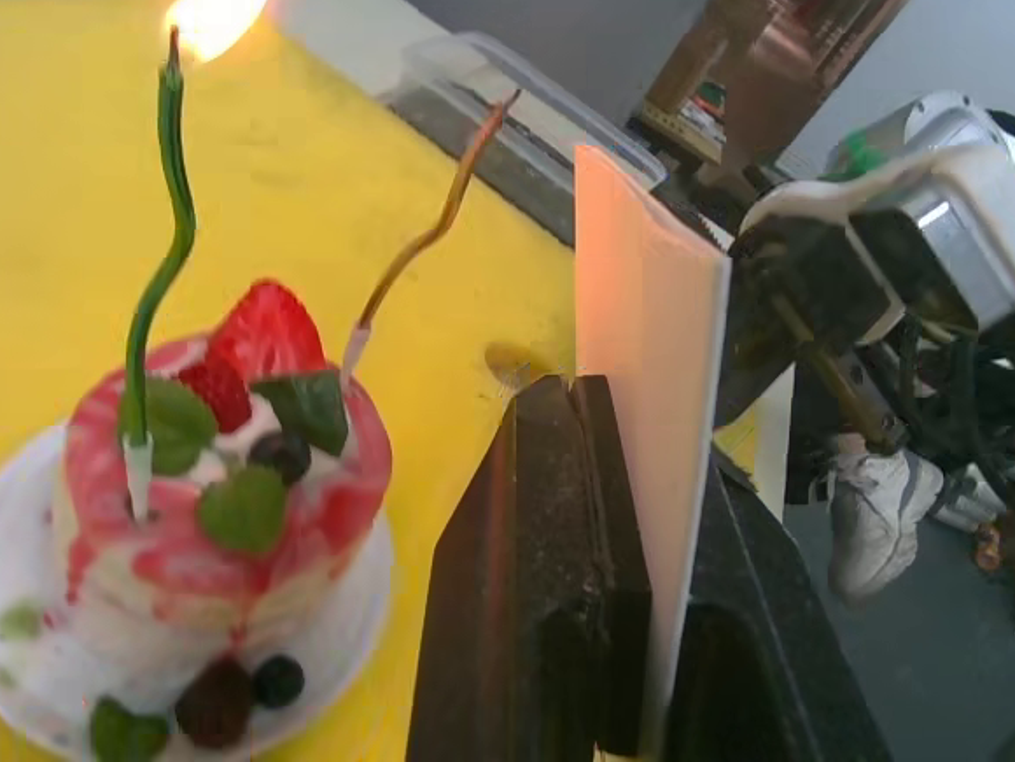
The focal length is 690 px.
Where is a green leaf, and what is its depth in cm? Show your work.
Location: (240, 512)
Edges: (241, 470), (241, 552)
Apparent size = 552 - 470 = 82 px
Physical size ≈ 2.0 cm
Distance = focal length · physical size / apparent size = 690 · 2.0 / 82 = 16.8 cm
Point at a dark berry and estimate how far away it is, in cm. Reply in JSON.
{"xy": [279, 678], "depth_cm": 20.4}
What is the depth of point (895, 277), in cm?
19.2
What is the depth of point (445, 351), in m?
0.360
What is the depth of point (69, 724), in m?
0.170
